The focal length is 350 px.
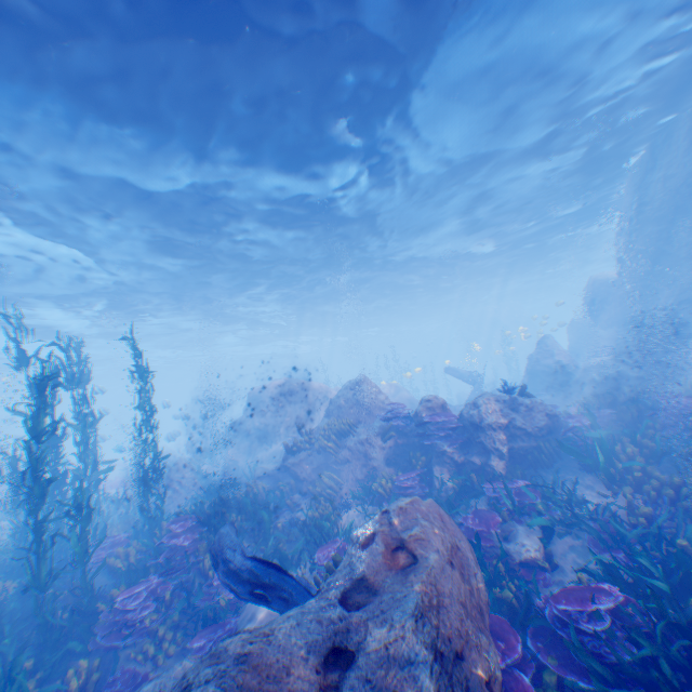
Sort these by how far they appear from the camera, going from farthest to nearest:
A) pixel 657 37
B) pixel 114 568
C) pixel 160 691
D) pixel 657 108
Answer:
pixel 657 108, pixel 657 37, pixel 114 568, pixel 160 691

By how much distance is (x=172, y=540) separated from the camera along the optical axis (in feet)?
28.7

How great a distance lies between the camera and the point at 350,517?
33.8 ft

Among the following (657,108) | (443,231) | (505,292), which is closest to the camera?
(657,108)

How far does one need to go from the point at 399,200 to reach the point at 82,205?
13314 millimetres

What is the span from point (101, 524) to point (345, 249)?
1815cm

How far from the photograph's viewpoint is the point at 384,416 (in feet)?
40.2

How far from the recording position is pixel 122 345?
1435 inches

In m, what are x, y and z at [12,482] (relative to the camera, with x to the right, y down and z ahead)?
(-6.96, 2.85, 7.22)

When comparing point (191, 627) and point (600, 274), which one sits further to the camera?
point (600, 274)

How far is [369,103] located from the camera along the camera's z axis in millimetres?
10742

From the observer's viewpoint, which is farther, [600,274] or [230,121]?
[600,274]

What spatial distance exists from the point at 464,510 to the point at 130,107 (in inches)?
538

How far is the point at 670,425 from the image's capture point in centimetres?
866

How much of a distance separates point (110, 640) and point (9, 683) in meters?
1.69

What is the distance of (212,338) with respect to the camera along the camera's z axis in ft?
136

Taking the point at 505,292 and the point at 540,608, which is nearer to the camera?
the point at 540,608

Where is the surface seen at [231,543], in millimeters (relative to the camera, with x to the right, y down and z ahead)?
(-1996, 3453, 6055)

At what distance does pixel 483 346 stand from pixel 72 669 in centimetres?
5675

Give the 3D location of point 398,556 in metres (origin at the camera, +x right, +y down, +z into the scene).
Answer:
(0.74, 2.95, 4.86)

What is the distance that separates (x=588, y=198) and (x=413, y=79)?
16592 mm

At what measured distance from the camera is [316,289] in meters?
29.1

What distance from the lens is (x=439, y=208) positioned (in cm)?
1858
